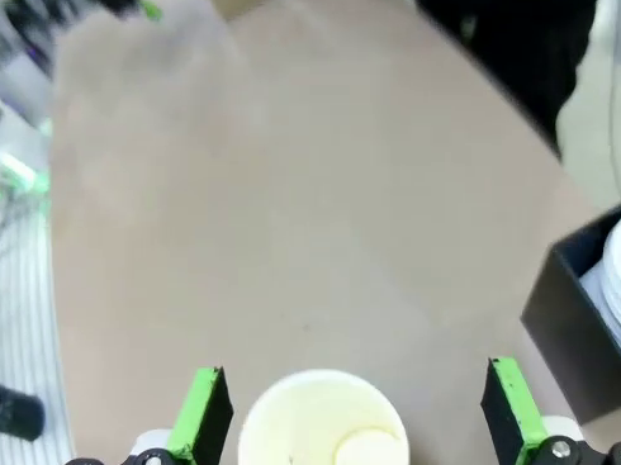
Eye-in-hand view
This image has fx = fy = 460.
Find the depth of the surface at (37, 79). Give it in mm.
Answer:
2153 mm
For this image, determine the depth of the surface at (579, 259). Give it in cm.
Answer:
27.9 cm
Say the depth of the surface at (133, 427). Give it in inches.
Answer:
16.7 in
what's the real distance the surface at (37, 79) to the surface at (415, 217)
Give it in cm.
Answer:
249.5 cm
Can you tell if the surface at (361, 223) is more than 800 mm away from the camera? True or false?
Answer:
false
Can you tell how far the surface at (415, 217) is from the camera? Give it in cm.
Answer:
44.9 cm
